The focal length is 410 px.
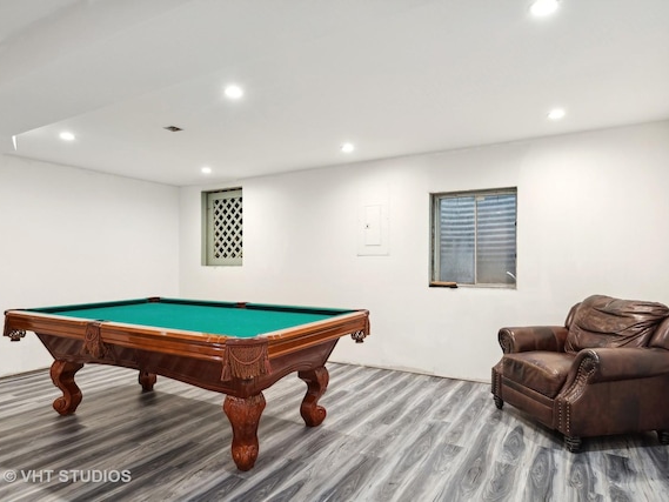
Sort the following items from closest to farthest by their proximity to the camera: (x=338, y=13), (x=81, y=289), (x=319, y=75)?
(x=338, y=13)
(x=319, y=75)
(x=81, y=289)

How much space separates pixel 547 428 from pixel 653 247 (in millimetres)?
1777

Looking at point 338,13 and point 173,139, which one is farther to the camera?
point 173,139

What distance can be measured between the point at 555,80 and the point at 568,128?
3.80 ft

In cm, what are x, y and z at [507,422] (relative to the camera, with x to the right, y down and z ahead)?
(129, 128, 302)

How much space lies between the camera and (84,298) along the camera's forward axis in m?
5.08

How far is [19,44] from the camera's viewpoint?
212cm

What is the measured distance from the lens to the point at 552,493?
210 centimetres

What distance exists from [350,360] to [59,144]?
12.6ft

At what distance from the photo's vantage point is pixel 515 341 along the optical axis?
3235 millimetres

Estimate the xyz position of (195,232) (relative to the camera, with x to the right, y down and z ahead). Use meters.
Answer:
(-2.09, -0.28, 6.18)

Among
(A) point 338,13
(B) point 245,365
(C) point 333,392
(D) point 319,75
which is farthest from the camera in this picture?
(C) point 333,392

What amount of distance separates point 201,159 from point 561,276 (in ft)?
12.9

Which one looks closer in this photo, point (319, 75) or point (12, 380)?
point (319, 75)

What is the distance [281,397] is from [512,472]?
1.97 metres

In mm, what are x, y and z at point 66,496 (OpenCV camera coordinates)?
(-1357, 1245, 2081)

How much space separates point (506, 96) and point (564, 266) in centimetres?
174

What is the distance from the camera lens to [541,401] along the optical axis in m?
2.75

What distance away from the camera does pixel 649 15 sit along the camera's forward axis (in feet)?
6.19

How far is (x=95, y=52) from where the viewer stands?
185 cm

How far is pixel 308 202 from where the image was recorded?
5.19 metres

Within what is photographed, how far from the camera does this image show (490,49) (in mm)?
2206
